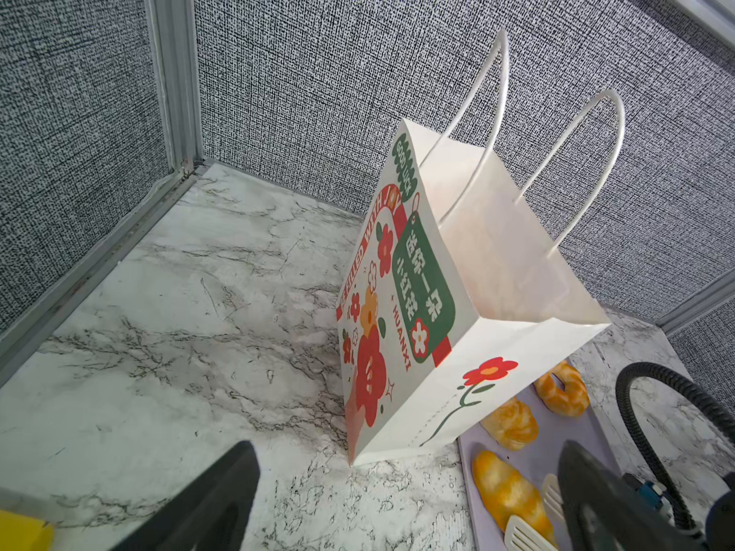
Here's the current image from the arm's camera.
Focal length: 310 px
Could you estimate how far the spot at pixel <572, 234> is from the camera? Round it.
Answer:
0.63m
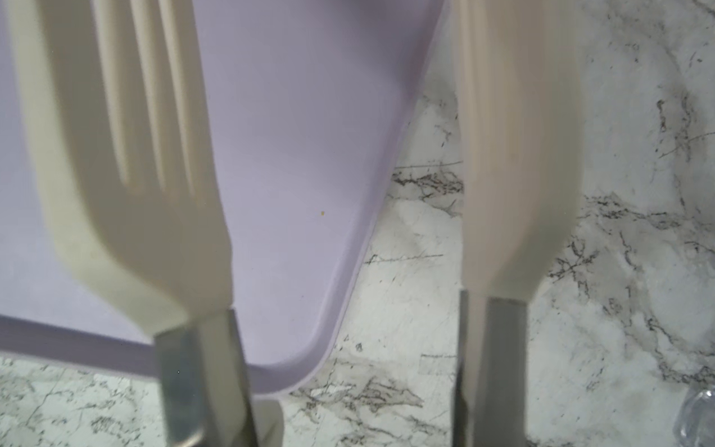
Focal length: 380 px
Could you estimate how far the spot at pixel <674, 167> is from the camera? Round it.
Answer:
0.24m
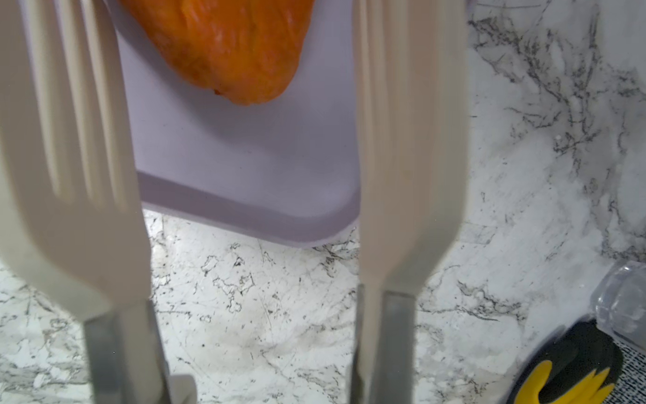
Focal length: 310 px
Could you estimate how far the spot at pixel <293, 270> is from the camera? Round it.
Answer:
0.17m
